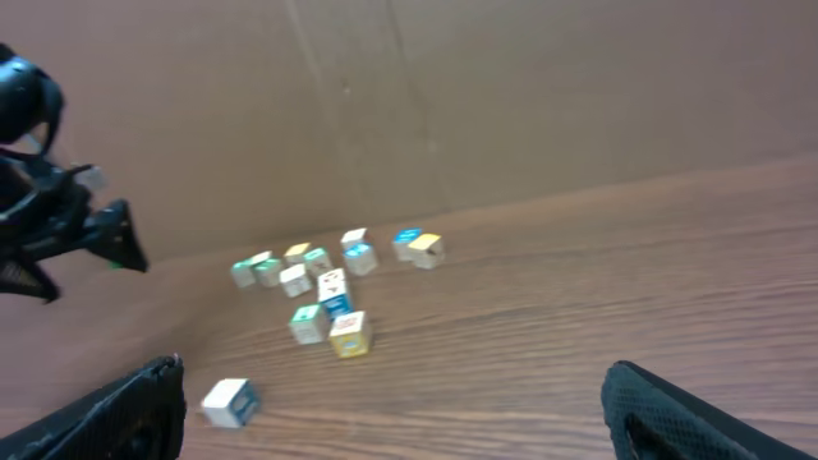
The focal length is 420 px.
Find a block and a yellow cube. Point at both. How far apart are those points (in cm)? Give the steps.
Block: pixel (231, 400), depth ≈ 36.0 cm
Yellow cube: pixel (294, 256), depth ≈ 60.5 cm
Offset across the image ≈ 11.0 cm
Depth offset = 60.5 - 36.0 = 24.5 cm
Straight-line distance = sqrt(offset across the image^2 + depth offset^2) = sqrt(11.0^2 + 24.5^2) = 26.9 cm
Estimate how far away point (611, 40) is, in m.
0.49
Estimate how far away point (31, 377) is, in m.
0.58
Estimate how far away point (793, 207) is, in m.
0.40
